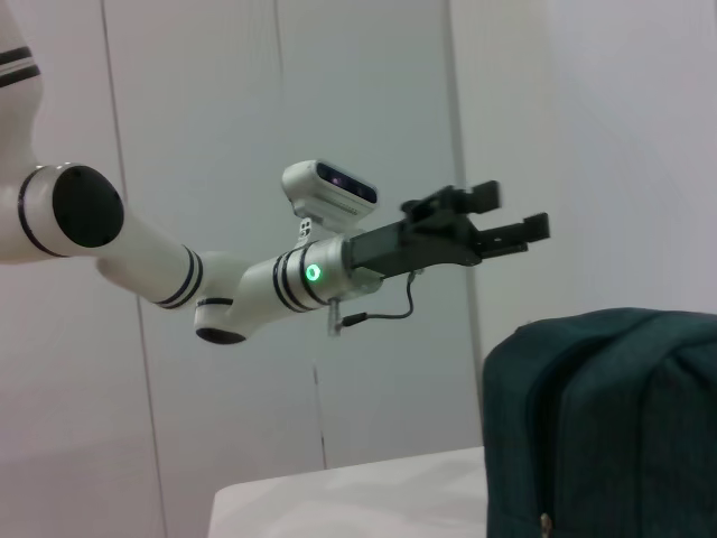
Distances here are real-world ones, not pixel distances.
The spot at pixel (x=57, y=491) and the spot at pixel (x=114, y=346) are 0.35 m apart.
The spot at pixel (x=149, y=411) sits 1.54 m from the camera.
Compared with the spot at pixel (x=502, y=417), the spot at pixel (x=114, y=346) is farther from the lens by 1.15 m.
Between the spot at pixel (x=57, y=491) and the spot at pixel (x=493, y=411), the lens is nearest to the spot at pixel (x=493, y=411).
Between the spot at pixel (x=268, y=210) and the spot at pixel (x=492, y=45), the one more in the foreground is the spot at pixel (x=492, y=45).
